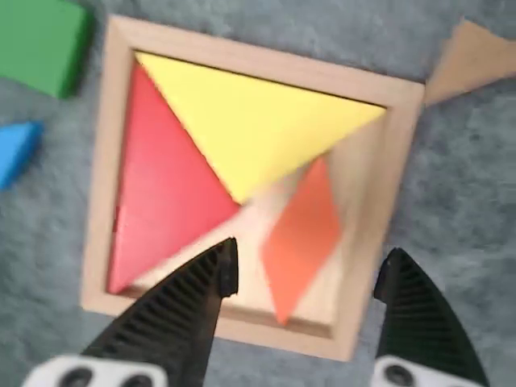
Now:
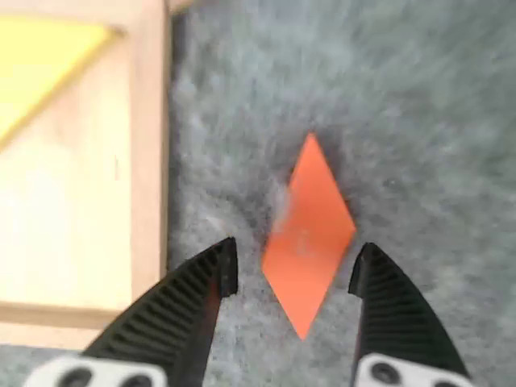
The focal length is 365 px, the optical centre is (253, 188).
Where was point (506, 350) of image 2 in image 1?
out of view
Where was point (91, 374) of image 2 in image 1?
on the gripper
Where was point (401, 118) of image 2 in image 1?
out of view
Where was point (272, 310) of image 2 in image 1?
hidden
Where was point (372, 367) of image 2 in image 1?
on the gripper
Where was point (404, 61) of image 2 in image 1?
out of view
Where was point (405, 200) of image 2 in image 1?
out of view
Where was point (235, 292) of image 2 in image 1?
on the gripper
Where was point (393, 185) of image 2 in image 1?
out of view
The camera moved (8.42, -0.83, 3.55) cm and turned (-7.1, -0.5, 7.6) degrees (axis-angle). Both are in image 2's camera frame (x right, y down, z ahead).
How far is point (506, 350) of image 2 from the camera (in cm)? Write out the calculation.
In image 1: out of view, so can't triangulate
Estimated depth ≈ 14.6 cm
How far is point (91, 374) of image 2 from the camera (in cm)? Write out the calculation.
In image 1: it moves with the camera, so can't triangulate
Estimated depth ≈ 7.2 cm
